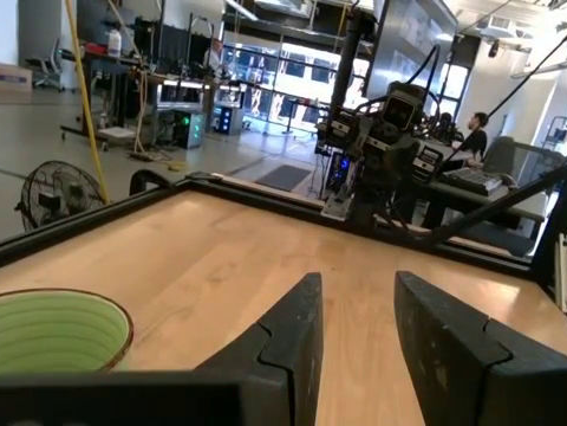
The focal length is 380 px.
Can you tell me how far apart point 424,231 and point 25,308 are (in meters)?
0.714

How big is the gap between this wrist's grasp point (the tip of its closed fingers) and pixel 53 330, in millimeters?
204

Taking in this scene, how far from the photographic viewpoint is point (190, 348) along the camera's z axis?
35.9 centimetres

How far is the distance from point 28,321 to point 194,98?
4.933 metres

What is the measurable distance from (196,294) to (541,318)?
50.7 centimetres

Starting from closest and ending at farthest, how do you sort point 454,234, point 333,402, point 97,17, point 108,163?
point 333,402 < point 454,234 < point 108,163 < point 97,17

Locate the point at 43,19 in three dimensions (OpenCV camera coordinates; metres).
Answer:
(-3.257, -2.635, 5.545)

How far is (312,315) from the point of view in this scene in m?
0.078

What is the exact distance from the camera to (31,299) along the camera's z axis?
0.227 meters

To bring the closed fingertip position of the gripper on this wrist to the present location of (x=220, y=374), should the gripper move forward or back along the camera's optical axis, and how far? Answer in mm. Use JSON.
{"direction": "back", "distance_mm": 71}

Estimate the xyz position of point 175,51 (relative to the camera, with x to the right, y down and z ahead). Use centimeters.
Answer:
(-120.0, -181.2, 443.5)

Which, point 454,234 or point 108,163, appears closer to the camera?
point 454,234

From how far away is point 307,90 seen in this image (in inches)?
194.93

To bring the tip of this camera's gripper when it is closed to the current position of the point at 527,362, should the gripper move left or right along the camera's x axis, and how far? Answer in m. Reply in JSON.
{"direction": "right", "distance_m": 0.016}

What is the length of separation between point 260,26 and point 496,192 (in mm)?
4500

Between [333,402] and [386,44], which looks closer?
[333,402]

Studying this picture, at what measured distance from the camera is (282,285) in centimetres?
50.3

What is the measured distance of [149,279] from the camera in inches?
18.06

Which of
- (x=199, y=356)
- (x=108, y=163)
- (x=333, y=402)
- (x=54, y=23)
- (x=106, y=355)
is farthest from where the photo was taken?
(x=54, y=23)

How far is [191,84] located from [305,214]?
4.283m

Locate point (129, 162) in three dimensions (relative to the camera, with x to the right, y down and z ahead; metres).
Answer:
(-1.570, -0.515, 4.097)

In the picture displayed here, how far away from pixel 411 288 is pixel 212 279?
41.7 centimetres

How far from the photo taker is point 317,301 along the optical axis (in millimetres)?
86

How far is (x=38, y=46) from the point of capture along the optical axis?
221.50 inches

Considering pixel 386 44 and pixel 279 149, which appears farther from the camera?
pixel 279 149

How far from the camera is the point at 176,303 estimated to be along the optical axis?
1.382 ft

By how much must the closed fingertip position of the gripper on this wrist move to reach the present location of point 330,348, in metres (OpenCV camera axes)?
(0.028, 0.120, 0.285)
